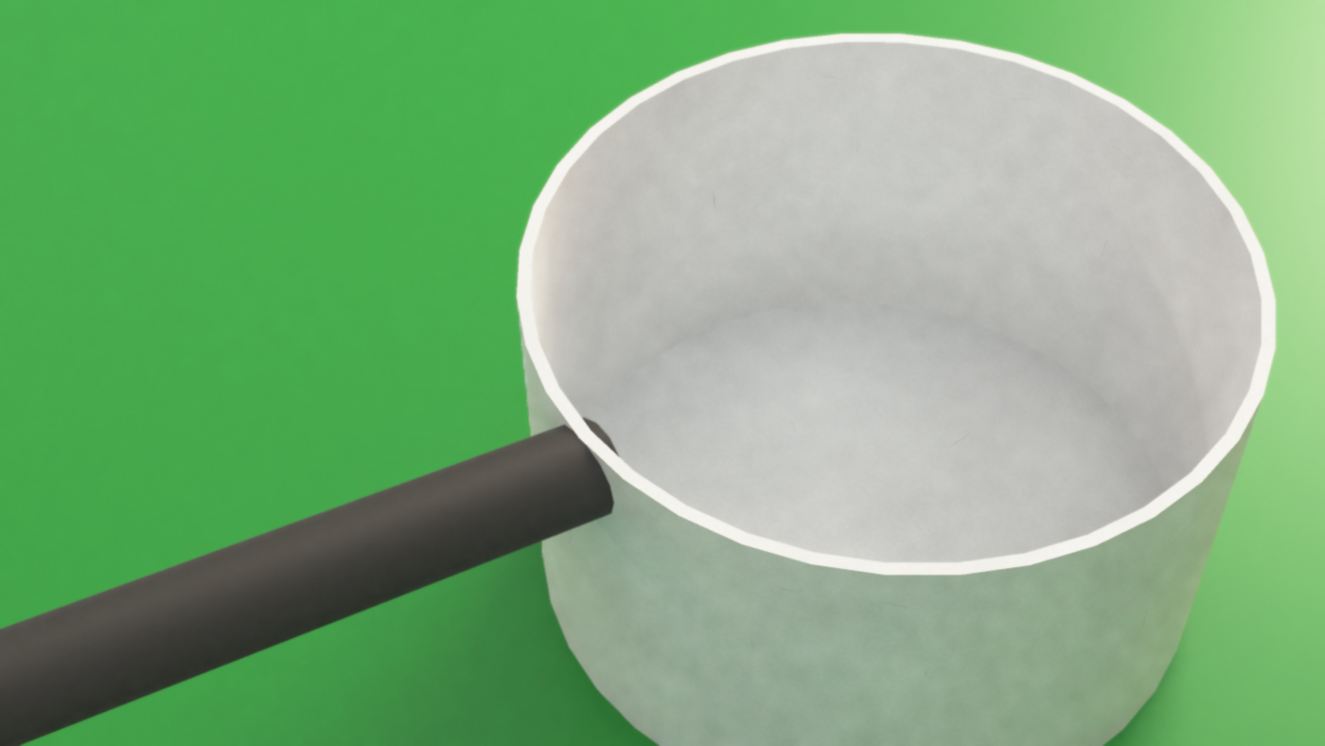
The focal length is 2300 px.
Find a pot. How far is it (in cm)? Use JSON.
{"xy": [816, 394], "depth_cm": 61.6}
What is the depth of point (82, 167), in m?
0.68
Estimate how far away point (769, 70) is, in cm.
57.5
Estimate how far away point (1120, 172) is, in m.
0.57
